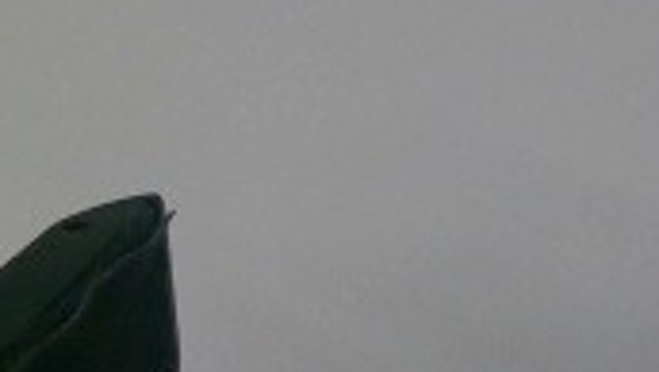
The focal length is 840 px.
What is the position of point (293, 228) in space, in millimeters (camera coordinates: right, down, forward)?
(-7, 9, 182)

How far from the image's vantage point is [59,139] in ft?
0.715

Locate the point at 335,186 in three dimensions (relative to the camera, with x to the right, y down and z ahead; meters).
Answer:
(0.002, 0.000, 0.188)

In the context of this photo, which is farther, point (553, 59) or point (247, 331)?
point (553, 59)

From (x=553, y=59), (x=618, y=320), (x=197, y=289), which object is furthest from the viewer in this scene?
(x=553, y=59)

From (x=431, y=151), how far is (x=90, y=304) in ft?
0.396

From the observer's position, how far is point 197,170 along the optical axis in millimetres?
201

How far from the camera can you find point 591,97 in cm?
18.9

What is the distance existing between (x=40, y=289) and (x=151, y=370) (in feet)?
0.054

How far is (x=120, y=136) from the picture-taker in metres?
0.215

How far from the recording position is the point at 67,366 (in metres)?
0.074

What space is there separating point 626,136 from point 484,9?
5.8cm

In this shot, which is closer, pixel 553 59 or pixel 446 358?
pixel 446 358

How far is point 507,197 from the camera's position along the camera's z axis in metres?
0.175

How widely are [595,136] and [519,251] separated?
1.42 inches

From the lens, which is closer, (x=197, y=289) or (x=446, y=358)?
(x=446, y=358)

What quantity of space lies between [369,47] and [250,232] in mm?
63

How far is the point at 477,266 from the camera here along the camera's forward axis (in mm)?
165

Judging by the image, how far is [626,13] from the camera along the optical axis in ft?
0.675

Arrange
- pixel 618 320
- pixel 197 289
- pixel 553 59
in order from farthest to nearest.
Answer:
1. pixel 553 59
2. pixel 197 289
3. pixel 618 320

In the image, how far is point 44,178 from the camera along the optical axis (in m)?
0.210

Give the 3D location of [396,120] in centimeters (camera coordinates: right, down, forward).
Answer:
(1.6, -1.5, 19.7)

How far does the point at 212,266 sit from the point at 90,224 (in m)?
0.091
